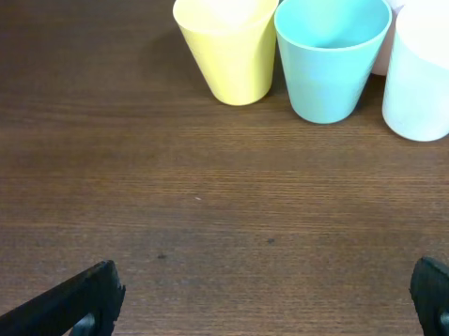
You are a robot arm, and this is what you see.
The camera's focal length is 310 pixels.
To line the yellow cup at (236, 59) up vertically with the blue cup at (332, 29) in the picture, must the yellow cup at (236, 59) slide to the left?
no
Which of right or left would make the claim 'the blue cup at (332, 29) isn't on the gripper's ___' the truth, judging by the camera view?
left
